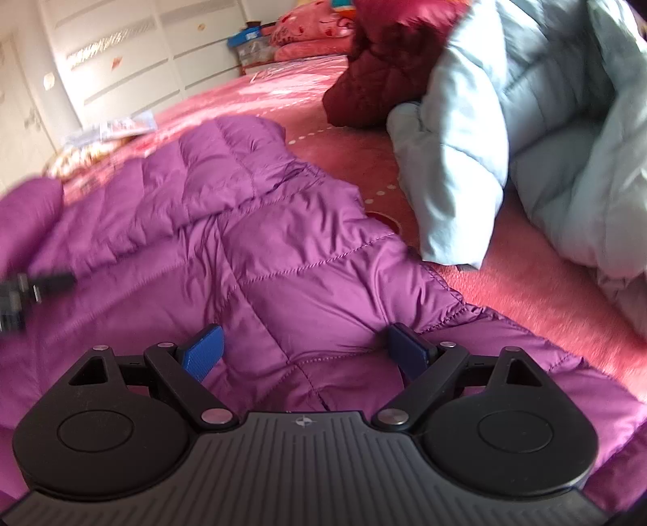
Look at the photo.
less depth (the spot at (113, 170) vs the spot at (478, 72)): the spot at (478, 72)
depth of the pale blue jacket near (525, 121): 15.9 centimetres
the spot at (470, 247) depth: 15.3 centimetres
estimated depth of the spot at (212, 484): 3.8 centimetres
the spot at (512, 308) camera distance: 15.6 centimetres
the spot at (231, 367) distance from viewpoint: 15.7 centimetres
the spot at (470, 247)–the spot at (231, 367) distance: 14.9 centimetres
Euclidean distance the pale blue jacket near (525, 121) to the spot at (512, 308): 13.1 centimetres
